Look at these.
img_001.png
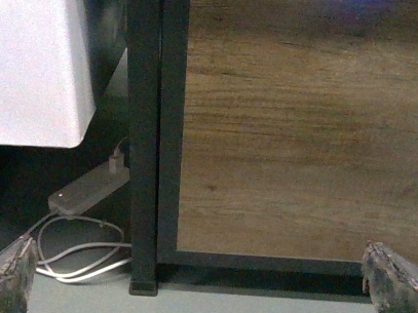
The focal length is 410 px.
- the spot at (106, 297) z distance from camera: 72.4 centimetres
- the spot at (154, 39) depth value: 47.9 centimetres
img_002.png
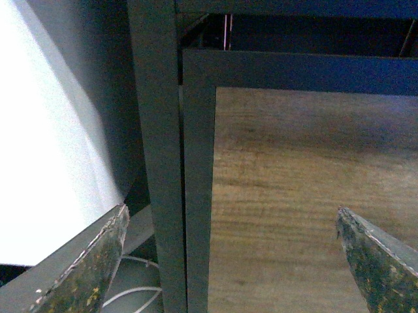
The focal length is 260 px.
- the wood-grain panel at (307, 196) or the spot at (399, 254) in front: the spot at (399, 254)
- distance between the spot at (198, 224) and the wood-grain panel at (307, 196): 12.5 centimetres
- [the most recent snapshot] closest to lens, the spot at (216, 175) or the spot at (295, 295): the spot at (216, 175)
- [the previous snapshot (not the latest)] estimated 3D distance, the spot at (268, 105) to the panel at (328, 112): 7.5 centimetres
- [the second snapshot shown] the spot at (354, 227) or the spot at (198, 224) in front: the spot at (354, 227)
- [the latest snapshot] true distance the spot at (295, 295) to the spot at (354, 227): 33.9 centimetres
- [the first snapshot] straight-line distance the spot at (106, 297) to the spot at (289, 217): 36.1 centimetres
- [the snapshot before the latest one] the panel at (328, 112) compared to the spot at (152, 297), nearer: the panel at (328, 112)
